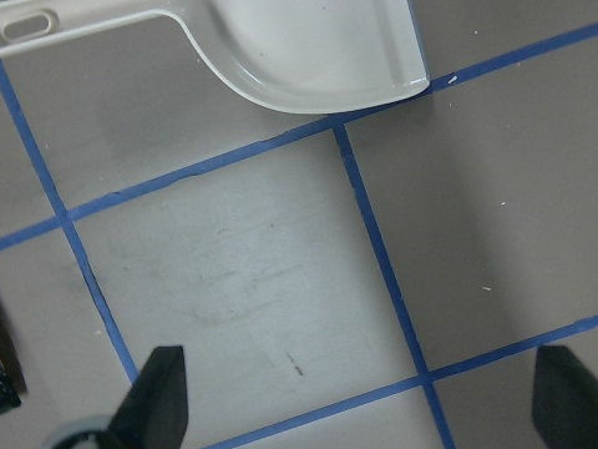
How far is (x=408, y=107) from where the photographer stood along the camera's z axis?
1.509 ft

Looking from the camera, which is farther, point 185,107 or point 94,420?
point 94,420

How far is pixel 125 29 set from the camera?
17.84 inches

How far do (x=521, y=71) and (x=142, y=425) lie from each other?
1.405 ft

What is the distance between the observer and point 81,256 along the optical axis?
492 mm

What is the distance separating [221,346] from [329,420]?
0.12 meters

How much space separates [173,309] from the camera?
19.68 inches

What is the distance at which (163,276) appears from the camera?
1.620 feet

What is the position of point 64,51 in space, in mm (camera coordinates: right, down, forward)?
(-184, -135, 458)

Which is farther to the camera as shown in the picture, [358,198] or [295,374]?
[295,374]

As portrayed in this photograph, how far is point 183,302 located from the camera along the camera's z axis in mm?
498

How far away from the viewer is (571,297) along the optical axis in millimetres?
488

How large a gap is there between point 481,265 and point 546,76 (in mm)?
160

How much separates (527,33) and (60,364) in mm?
475

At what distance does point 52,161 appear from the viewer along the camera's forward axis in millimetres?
476

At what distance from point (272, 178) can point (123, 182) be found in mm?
121

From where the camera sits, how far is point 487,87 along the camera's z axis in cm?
45.5

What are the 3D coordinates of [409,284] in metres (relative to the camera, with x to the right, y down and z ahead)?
(0.093, 0.051, 0.490)

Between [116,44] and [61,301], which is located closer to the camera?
[116,44]

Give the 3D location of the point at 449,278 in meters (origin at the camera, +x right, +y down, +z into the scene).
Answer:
(0.126, 0.046, 0.488)

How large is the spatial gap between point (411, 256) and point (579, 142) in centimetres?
16.3
